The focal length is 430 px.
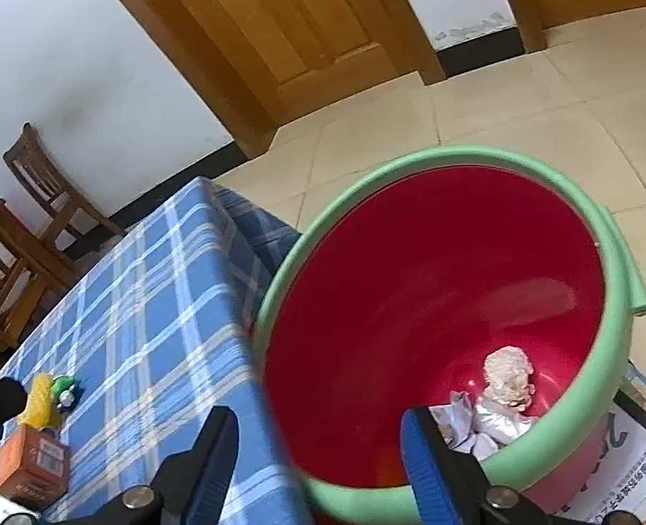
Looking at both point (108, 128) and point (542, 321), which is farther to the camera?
point (108, 128)

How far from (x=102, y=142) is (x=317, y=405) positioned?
2170mm

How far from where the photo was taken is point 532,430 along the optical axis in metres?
0.141

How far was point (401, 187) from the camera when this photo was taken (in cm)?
31.6

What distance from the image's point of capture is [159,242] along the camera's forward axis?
0.416 metres

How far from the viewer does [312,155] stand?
66.88 inches

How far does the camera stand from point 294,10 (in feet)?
5.436

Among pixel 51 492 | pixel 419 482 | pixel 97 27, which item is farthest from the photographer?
pixel 97 27

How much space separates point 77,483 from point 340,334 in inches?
9.51

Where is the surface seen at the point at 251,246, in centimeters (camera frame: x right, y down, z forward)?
(-8.4, -1.9, 50.2)

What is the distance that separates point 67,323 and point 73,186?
2.201 meters

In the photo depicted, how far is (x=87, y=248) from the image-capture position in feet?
8.326

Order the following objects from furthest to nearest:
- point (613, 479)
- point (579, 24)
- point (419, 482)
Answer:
1. point (579, 24)
2. point (613, 479)
3. point (419, 482)

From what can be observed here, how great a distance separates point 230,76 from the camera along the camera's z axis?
1862 millimetres

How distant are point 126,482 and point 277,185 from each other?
1.540 meters

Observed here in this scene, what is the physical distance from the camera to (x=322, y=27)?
66.96 inches

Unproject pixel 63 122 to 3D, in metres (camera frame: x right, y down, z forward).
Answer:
(-1.366, -0.781, 1.904)

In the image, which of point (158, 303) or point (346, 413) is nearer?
point (158, 303)

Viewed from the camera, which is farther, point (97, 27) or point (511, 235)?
point (97, 27)

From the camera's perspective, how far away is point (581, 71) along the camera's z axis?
1184mm

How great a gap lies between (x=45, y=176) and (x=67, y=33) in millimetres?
891

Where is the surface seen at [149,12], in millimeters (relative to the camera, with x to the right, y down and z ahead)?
(-715, -1074, 1486)

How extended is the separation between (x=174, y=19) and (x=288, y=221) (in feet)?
3.568
